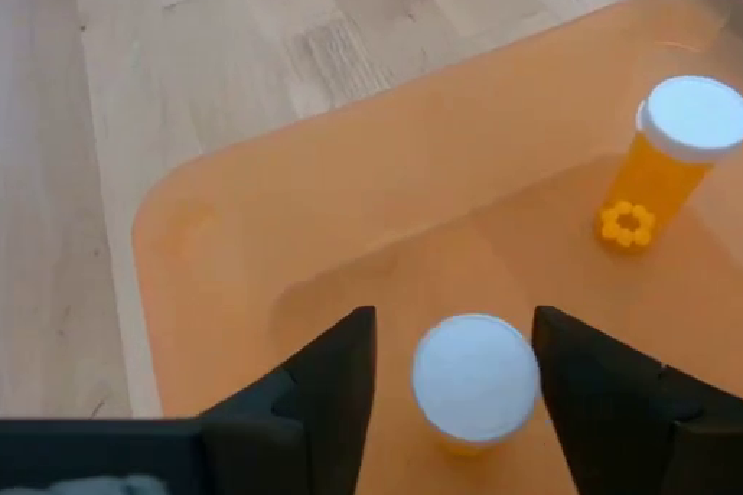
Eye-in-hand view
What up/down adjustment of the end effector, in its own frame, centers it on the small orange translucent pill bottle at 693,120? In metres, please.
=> up by 0.043
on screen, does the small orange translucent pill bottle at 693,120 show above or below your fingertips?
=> above
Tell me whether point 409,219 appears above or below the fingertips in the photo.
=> above
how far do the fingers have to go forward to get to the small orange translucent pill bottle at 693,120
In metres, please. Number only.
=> 0.027
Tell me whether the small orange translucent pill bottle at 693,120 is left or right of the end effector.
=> right
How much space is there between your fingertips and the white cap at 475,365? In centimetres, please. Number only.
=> 1.7
